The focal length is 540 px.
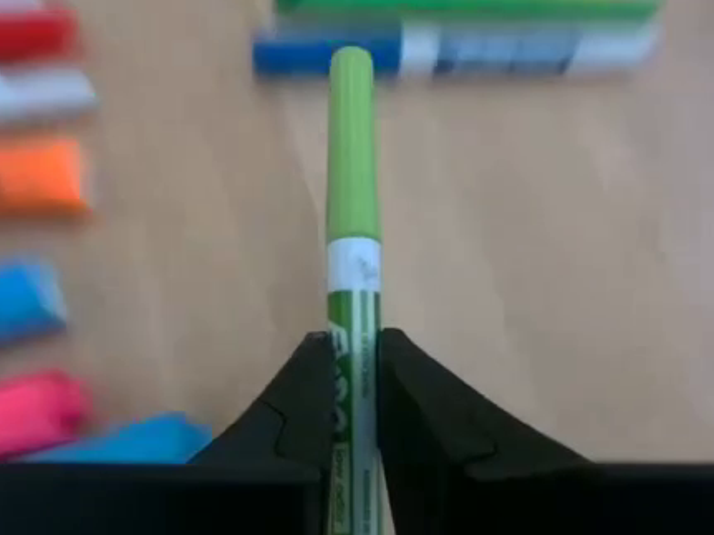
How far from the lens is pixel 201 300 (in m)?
0.143

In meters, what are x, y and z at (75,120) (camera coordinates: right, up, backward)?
(-0.084, 0.044, -0.150)

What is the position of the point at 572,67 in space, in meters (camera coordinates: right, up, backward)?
(0.073, 0.069, -0.192)

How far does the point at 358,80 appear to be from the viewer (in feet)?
0.377

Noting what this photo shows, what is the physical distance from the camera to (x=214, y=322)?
0.142 metres

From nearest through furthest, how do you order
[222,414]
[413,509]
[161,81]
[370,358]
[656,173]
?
1. [413,509]
2. [370,358]
3. [222,414]
4. [161,81]
5. [656,173]

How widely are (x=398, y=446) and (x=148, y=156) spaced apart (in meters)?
0.115

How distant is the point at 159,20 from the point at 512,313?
0.144 m

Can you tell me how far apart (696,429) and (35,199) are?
19.3cm

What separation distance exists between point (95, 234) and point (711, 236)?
191 millimetres

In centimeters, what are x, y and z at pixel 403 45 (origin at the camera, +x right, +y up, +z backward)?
(1.4, 7.1, -17.2)

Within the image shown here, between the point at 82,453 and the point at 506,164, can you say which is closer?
the point at 82,453

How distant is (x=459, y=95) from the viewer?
0.596 ft

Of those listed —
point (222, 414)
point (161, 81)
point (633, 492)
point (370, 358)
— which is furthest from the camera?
point (161, 81)

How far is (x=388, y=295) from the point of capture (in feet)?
0.508

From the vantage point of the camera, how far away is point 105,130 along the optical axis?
0.152 metres

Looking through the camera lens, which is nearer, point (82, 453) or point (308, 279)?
point (82, 453)

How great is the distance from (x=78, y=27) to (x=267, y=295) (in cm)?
10.7

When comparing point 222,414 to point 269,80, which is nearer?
point 222,414

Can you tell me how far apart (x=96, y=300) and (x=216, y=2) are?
10.7 centimetres

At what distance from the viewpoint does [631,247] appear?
0.581 feet

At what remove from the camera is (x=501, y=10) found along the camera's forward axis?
18.9cm

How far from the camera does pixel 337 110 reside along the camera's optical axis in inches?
4.41
